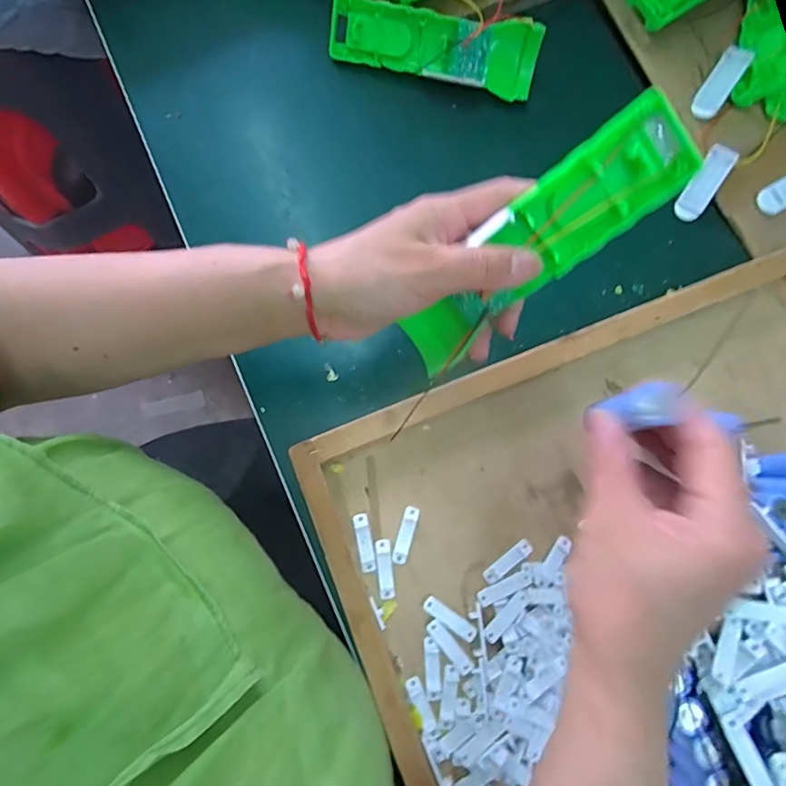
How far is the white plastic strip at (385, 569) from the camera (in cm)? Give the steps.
Edges: (381, 538), (387, 600)
Real size ≈ 4.0 cm
Apparent size = √((387 − 381)² + (600 − 538)²) = 62 px
Focal length ≈ 520 px
Distance from the camera = focal length × real size ÷ apparent size = 520 × 4.0 ÷ 62 = 33.5 cm
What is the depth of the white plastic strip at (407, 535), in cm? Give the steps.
Edges: (414, 506), (396, 565)
Real size ≈ 4.1 cm
Apparent size = √((414 − 396)² + (565 − 506)²) = 62 px
Distance from the camera = focal length × real size ÷ apparent size = 520 × 4.1 ÷ 62 = 34.4 cm
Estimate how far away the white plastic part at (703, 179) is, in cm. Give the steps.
Edges: (728, 148), (680, 220)
Real size ≈ 6.8 cm
Apparent size = √((728 − 680)² + (220 − 148)²) = 87 px
Distance from the camera = focal length × real size ÷ apparent size = 520 × 6.8 ÷ 87 = 40.6 cm
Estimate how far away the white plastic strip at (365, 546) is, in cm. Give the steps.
Edges: (359, 513), (370, 573)
Real size ≈ 4.1 cm
Apparent size = √((370 − 359)² + (573 − 513)²) = 61 px
Distance from the camera = focal length × real size ÷ apparent size = 520 × 4.1 ÷ 61 = 35.0 cm
